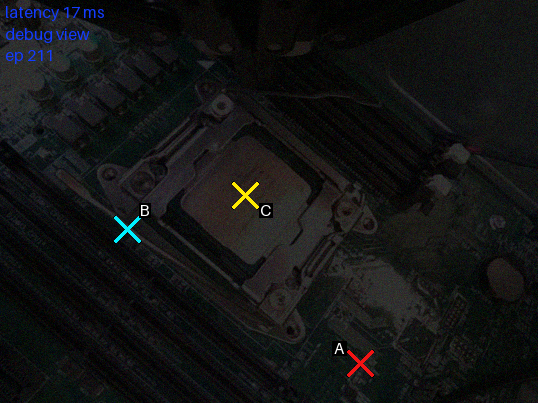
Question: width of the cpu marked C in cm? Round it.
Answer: Around 4 centimeters, I'd say.

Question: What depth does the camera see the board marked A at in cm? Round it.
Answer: Depth: 16 centimeters.

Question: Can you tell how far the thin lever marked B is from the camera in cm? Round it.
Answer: Roughly 15 centimeters.

